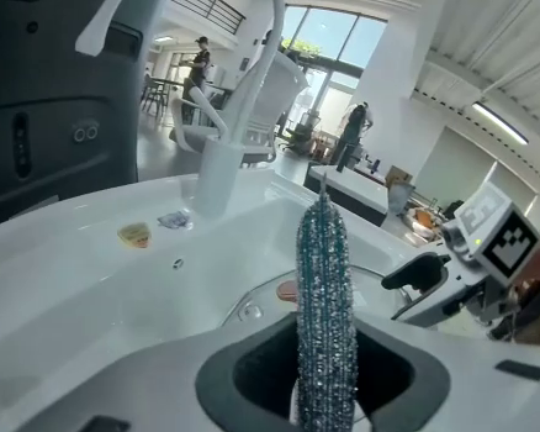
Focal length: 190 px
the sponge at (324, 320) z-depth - 0.071 m
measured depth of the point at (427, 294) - 0.139 m
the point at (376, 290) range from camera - 0.273 m
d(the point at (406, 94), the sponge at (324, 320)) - 4.898 m
